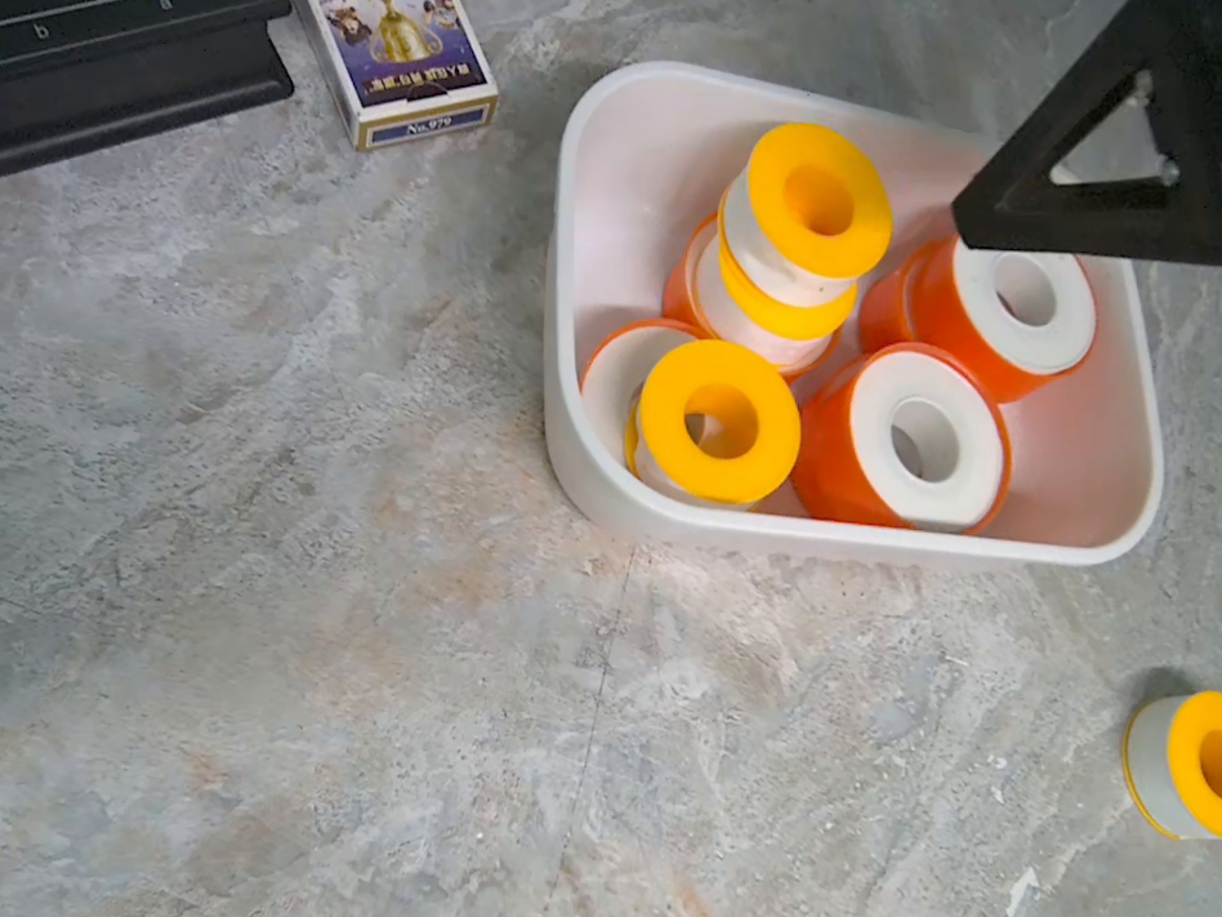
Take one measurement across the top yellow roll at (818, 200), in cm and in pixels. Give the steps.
Actual size ≈ 6.0 cm
Edge pixels: (759, 141), (879, 261)
Size in the image = √((879 - 759)² + (261 - 141)²) = 170 px
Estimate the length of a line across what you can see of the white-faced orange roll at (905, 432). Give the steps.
Actual size ≈ 7.0 cm
Edge pixels: (896, 525), (914, 344)
Size in the image = √((914 - 896)² + (525 - 344)²) = 182 px
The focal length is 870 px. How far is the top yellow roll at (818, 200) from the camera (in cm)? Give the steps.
Depth = focal length · actual size / size in the image = 870 · 6.0 / 170 = 30.7 cm
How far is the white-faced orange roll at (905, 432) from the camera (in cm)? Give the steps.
Depth = focal length · actual size / size in the image = 870 · 7.0 / 182 = 33.5 cm
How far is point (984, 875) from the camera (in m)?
0.343
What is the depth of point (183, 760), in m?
0.279
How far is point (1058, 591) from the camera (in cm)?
38.5
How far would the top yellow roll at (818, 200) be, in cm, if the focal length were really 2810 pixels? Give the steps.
Depth = focal length · actual size / size in the image = 2810 · 6.0 / 170 = 99.2 cm
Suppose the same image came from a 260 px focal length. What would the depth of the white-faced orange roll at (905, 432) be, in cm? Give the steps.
Depth = focal length · actual size / size in the image = 260 · 7.0 / 182 = 10.0 cm
